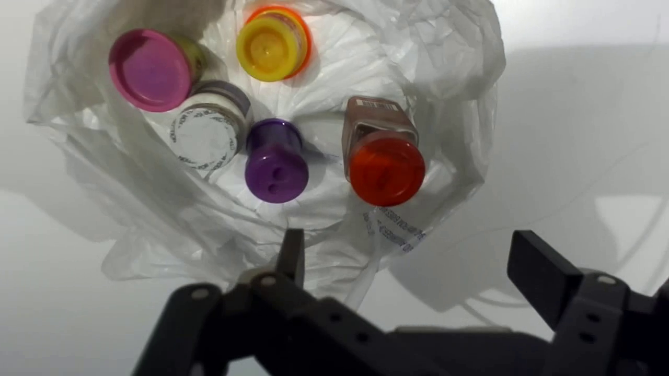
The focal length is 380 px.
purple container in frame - yes
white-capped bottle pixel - (205, 138)
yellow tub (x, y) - (269, 47)
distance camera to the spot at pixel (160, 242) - 271 millimetres
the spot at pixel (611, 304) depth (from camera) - 103 millimetres
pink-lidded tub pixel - (150, 70)
